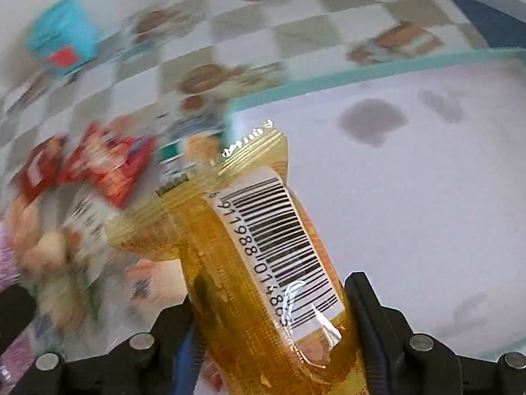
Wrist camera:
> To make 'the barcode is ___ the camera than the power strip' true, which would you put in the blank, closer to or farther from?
Closer to
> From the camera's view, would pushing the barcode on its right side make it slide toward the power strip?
No
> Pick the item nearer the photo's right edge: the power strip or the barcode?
The power strip
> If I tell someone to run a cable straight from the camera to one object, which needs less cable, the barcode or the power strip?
The barcode
